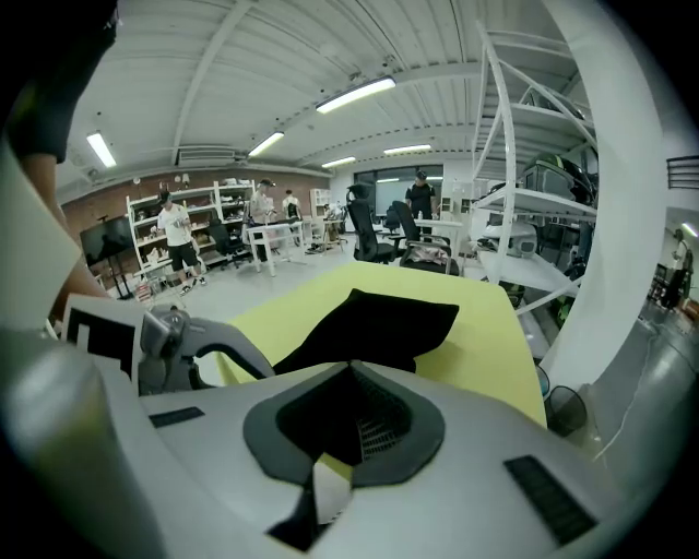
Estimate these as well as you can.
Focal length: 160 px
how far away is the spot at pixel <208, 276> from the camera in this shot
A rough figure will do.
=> 271 cm
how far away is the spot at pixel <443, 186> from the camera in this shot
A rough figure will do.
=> 425 cm
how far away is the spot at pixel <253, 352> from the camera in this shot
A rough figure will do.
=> 15 cm
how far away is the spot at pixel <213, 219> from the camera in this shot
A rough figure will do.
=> 291 cm
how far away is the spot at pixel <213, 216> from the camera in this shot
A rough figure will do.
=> 325 cm
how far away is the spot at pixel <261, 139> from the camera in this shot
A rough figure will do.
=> 284 cm
